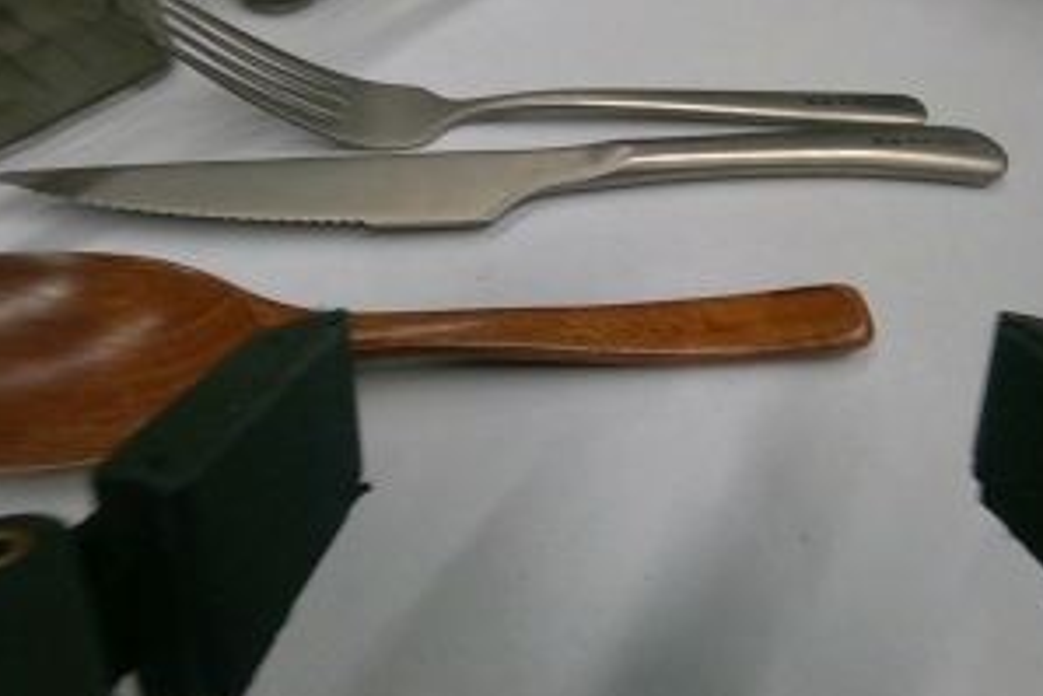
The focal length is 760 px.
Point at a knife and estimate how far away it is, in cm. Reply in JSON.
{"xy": [435, 187], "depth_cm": 16.6}
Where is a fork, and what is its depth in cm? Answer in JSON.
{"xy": [372, 117], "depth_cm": 18.0}
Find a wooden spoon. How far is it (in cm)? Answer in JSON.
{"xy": [26, 348], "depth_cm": 11.9}
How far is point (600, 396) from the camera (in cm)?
14.4
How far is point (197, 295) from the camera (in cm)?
13.2
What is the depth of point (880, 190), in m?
0.19
